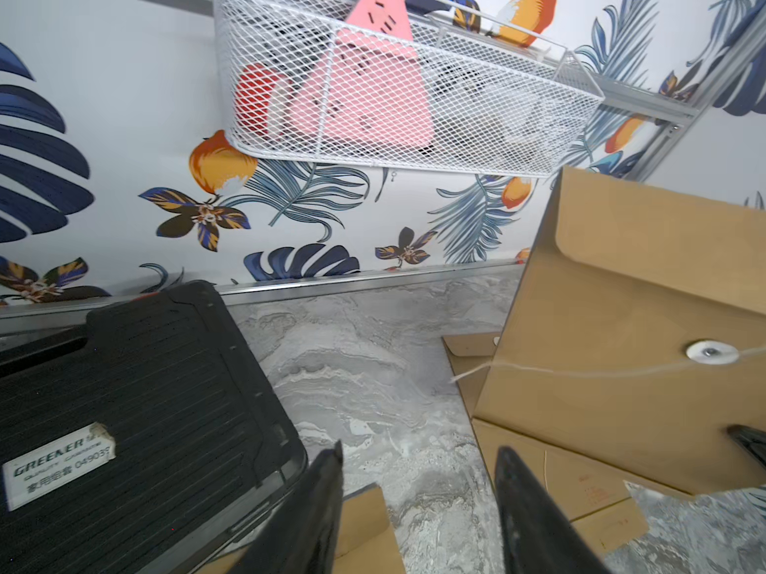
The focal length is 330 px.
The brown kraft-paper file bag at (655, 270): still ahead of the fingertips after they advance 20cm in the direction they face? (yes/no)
No
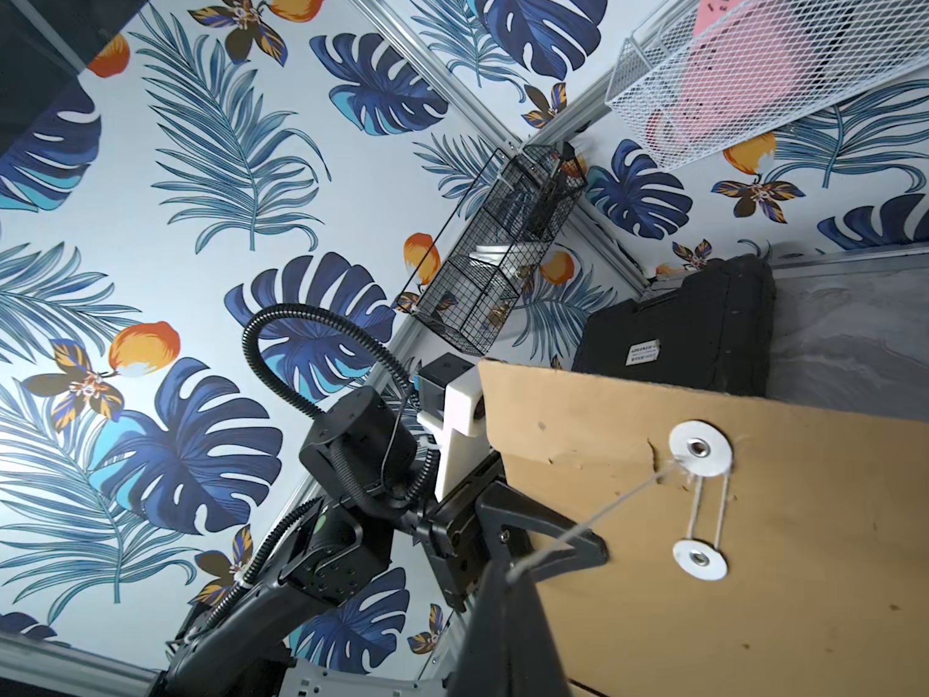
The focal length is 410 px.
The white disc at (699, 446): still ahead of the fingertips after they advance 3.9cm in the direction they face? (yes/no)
Yes
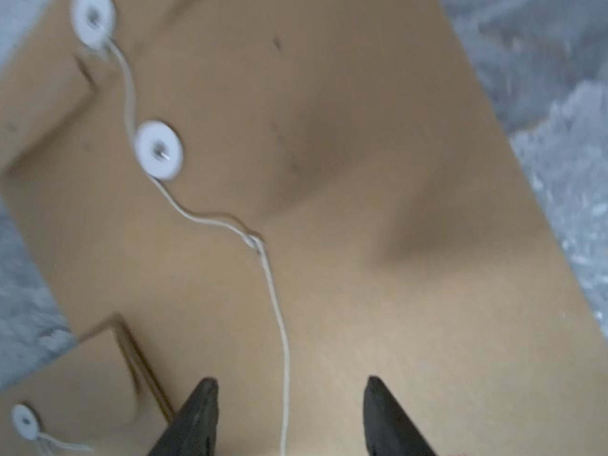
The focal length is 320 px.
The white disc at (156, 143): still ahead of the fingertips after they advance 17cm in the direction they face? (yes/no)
No
